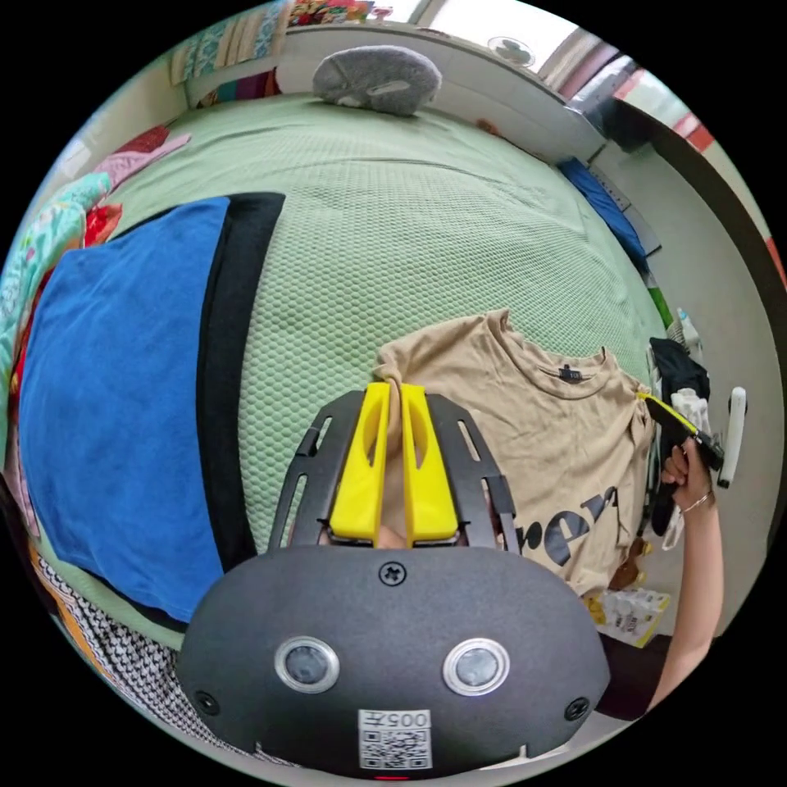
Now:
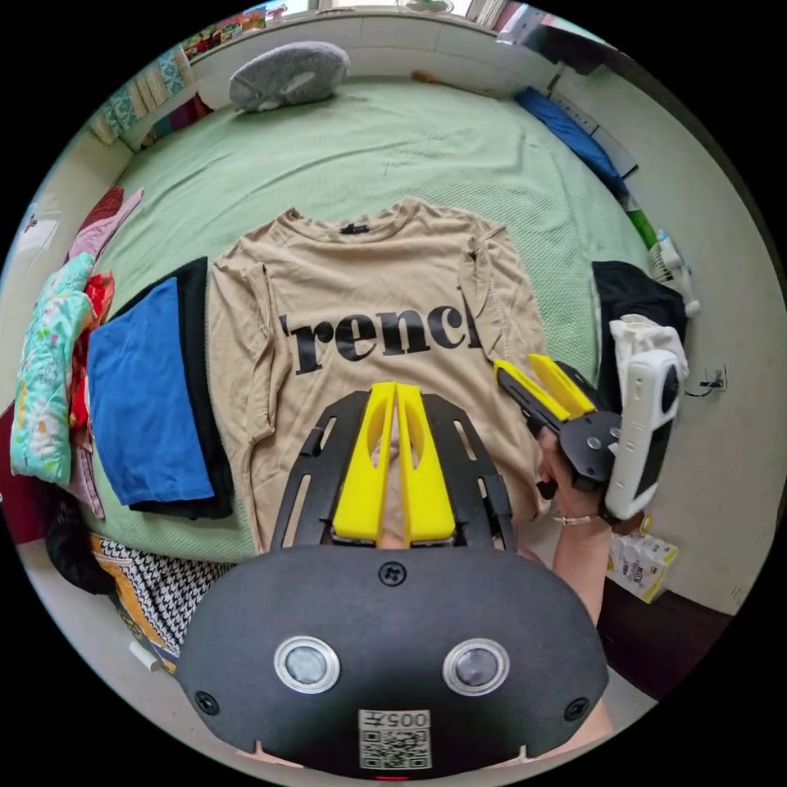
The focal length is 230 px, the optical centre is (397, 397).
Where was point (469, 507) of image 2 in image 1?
on the gripper
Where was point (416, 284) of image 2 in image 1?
[555, 329]
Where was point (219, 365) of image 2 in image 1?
[271, 368]
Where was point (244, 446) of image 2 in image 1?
hidden
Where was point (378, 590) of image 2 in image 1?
on the gripper
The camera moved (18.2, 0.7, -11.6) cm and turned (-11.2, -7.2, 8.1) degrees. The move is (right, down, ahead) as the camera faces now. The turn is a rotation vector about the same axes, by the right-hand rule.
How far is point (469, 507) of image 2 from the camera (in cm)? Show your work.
Same point in image 1: it moves with the camera, so can't triangulate
Estimated depth ~ 6.8 cm
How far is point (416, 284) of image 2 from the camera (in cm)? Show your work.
Same point in image 1: (555, 329)
Lens distortion: too large to triangulate
Estimated depth ~ 30.9 cm
